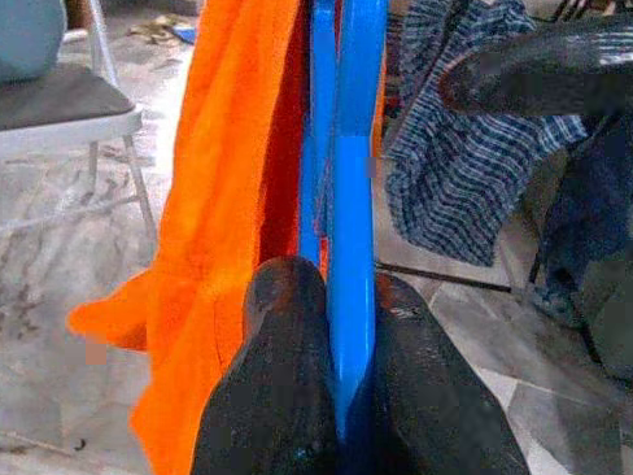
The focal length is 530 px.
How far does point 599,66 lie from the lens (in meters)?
0.15

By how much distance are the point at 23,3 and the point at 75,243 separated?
535mm

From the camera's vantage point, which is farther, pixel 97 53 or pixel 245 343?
pixel 97 53

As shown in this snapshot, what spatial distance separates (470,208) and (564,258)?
17.8cm

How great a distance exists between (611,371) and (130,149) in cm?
118.7

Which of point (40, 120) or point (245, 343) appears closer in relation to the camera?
point (245, 343)

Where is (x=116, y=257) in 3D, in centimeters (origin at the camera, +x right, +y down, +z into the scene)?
(-48.7, 4.9, 125.9)

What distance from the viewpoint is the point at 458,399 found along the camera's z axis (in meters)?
0.06

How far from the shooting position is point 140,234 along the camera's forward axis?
1.35 m

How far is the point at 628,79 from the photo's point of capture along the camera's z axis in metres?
0.15

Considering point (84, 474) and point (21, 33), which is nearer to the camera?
point (84, 474)

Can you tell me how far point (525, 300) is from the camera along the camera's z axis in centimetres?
141.2

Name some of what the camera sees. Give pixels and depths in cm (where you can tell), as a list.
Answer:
- blue hanger (353,146)
- plaid shirt (462,170): 82.7 cm

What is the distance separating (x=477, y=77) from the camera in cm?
15.1

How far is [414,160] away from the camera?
0.85 meters

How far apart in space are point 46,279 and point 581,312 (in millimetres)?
1279

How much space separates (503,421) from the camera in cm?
6.4

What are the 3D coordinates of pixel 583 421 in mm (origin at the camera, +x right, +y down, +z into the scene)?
(561, 387, 1109)
